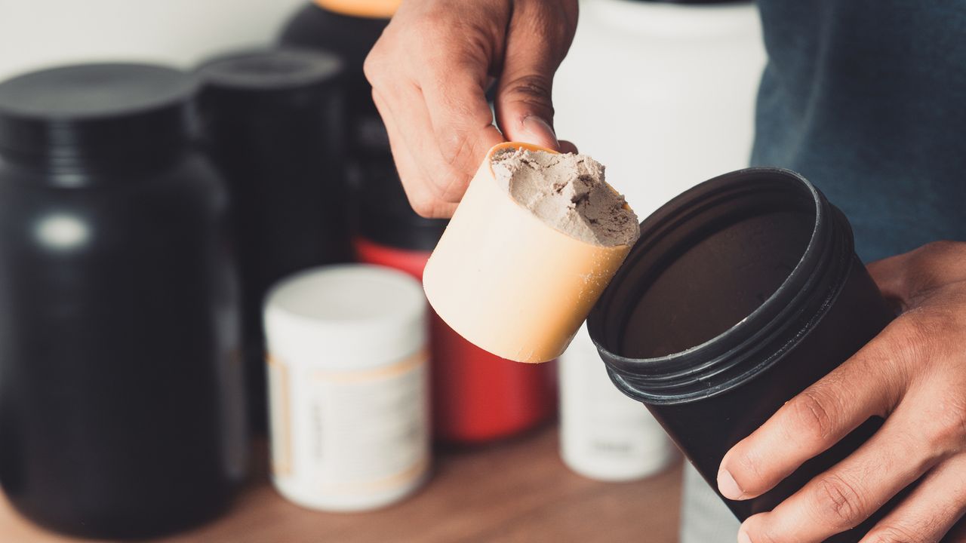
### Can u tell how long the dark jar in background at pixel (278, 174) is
around 20.4 cm

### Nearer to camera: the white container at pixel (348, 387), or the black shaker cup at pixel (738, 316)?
It's the black shaker cup.

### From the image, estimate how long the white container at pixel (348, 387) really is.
around 12.8 cm

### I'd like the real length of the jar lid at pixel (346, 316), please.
It's about 8.3 cm long.

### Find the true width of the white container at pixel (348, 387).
It's about 8.2 cm across.

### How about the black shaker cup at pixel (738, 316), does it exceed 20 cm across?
no

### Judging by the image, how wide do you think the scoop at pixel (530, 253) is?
I'd put it at 6.1 cm.

